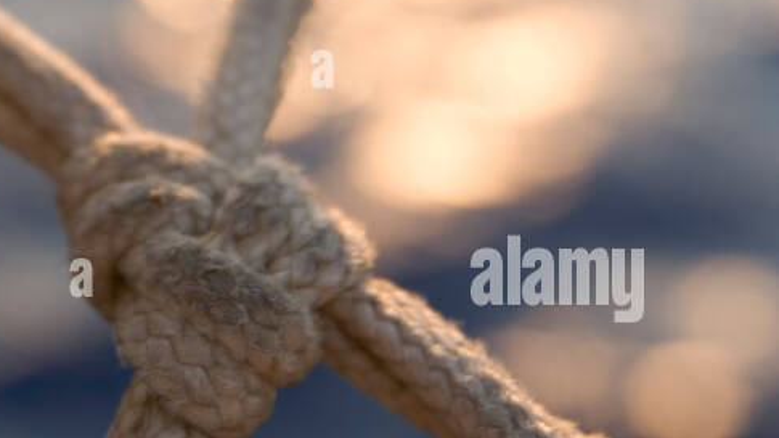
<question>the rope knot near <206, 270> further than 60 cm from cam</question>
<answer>no</answer>
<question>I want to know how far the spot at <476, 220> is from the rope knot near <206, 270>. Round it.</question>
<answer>Roughly 13 cm.</answer>
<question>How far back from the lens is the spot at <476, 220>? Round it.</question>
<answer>Approximately 49 cm.</answer>
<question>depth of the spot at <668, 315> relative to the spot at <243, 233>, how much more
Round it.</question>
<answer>10 cm farther.</answer>
